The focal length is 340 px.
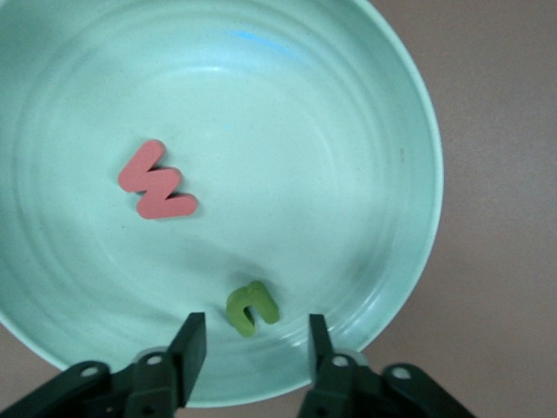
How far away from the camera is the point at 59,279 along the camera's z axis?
156 mm

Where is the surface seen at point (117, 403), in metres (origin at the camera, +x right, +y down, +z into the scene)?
(-0.050, 0.060, 0.103)

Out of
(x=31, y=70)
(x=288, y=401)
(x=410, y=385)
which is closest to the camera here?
(x=410, y=385)

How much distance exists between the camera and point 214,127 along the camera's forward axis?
14.8 centimetres

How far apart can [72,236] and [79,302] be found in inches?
1.29

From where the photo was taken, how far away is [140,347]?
17.0cm

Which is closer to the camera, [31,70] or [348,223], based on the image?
[31,70]

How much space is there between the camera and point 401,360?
0.656 ft

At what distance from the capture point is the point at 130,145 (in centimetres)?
14.6

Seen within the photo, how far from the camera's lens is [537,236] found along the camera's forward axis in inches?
7.34

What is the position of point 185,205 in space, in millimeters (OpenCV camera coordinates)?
(-43, -2, 152)

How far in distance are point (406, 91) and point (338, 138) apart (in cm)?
3.4

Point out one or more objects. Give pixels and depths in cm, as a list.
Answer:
- plate [348,174]: 15.9 cm

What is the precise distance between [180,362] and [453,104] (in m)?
0.165

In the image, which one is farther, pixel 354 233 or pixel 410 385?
pixel 354 233

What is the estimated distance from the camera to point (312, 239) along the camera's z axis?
0.550ft

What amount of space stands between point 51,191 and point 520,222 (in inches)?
9.27

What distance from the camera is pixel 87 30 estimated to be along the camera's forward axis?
12.6cm
